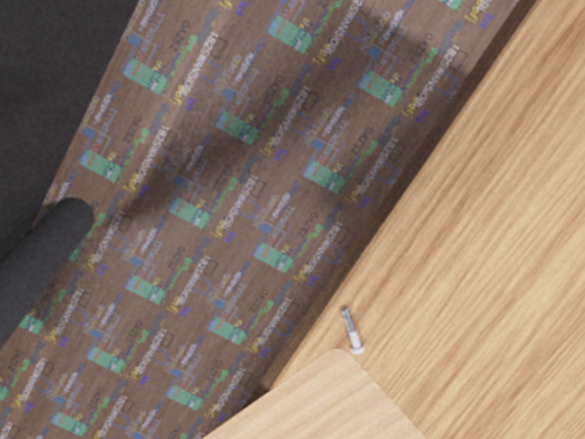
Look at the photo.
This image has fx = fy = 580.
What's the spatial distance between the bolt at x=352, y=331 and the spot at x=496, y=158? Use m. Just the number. 0.147
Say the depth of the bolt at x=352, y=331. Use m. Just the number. 0.407
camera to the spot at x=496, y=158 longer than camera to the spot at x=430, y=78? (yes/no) No.
